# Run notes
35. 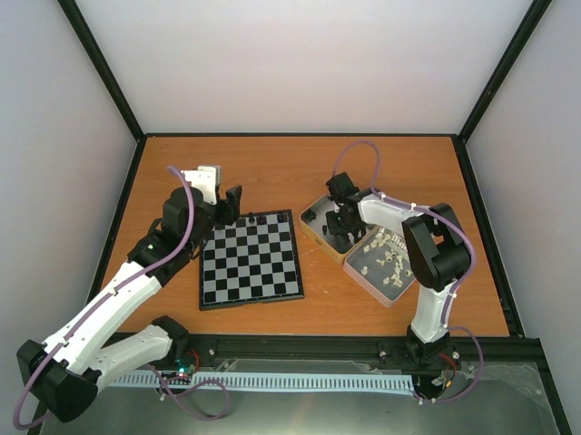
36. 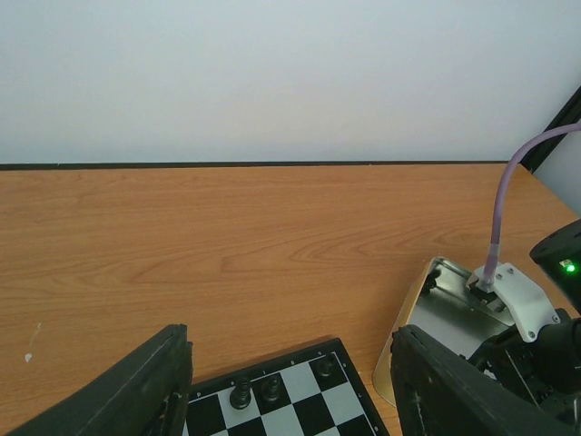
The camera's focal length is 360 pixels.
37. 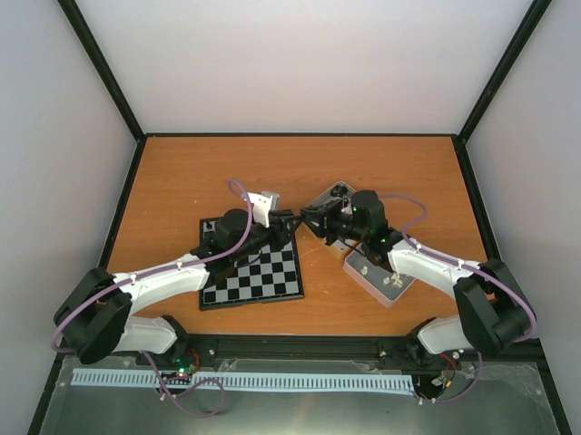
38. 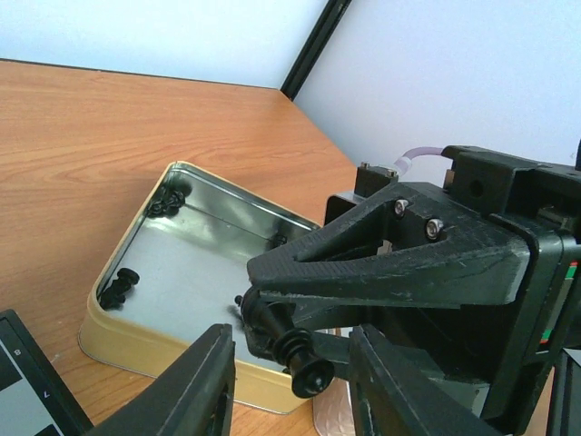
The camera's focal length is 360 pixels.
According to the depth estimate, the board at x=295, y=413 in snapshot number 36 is 32.6 centimetres from the camera.
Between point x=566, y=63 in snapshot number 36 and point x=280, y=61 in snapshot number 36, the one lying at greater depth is point x=566, y=63 in snapshot number 36.
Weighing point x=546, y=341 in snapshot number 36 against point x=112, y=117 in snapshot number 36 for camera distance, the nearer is point x=546, y=341 in snapshot number 36.
